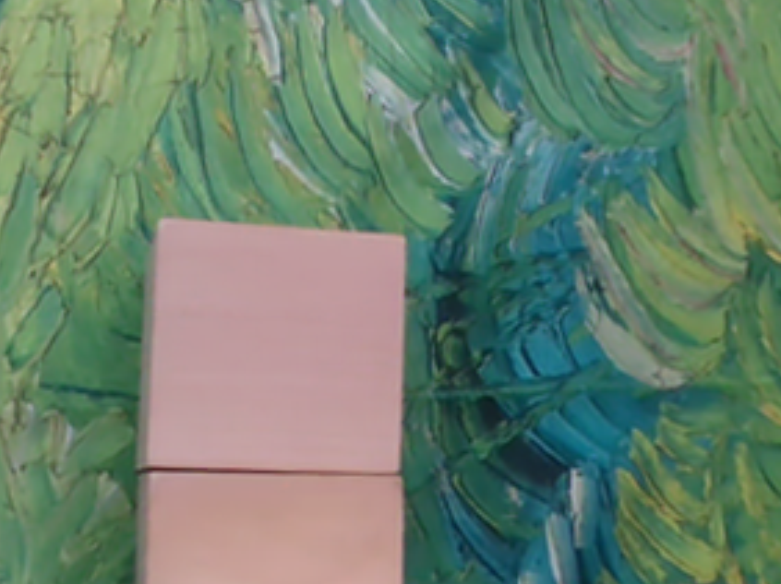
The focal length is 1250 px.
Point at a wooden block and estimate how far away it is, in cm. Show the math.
Pixel: (275, 300)
Edges: (144, 342), (401, 354)
Apparent size = sqrt((401 - 144)^2 + (354 - 342)^2) = 257 px
Actual size: about 6.1 cm
Distance = focal length * actual size / apparent size = 1250 * 6.1 / 257 = 29.7 cm
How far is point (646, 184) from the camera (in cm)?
38.1
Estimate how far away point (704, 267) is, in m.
0.38
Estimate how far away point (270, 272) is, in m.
0.30
